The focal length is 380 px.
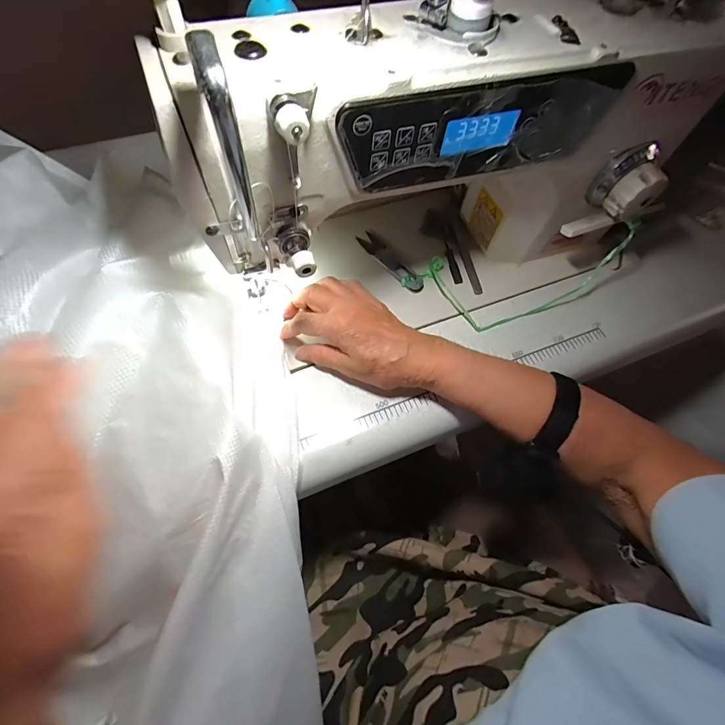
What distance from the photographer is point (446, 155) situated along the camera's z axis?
0.27m

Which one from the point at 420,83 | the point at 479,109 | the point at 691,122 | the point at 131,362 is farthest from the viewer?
the point at 691,122

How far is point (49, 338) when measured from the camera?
25.4 centimetres

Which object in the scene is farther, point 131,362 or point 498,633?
point 498,633

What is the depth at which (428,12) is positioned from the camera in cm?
23.1

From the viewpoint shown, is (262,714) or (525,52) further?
(262,714)

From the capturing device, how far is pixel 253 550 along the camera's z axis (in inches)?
11.17

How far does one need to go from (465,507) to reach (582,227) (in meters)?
0.37

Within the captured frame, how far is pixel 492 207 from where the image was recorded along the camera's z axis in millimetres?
397

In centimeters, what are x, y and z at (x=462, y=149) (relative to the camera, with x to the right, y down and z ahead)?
(7.0, -14.9, 26.8)

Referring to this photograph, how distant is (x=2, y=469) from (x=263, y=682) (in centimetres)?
24.3

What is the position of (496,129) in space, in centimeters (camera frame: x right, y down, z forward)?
(9.3, -16.2, 26.6)

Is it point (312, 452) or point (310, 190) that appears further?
point (312, 452)

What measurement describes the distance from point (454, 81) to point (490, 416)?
244 mm

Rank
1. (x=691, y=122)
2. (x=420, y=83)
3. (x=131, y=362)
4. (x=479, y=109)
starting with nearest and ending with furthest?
1. (x=420, y=83)
2. (x=479, y=109)
3. (x=131, y=362)
4. (x=691, y=122)

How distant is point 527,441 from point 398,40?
302mm

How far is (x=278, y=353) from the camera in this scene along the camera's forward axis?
36.9 cm

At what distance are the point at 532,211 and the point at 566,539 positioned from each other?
1.330 ft

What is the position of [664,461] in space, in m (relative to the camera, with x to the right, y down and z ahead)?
(0.228, 0.075, 0.290)

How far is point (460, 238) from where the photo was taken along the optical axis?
437 mm

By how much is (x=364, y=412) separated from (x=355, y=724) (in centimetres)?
30.1

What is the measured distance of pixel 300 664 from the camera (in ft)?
0.99

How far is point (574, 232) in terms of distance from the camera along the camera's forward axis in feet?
1.17
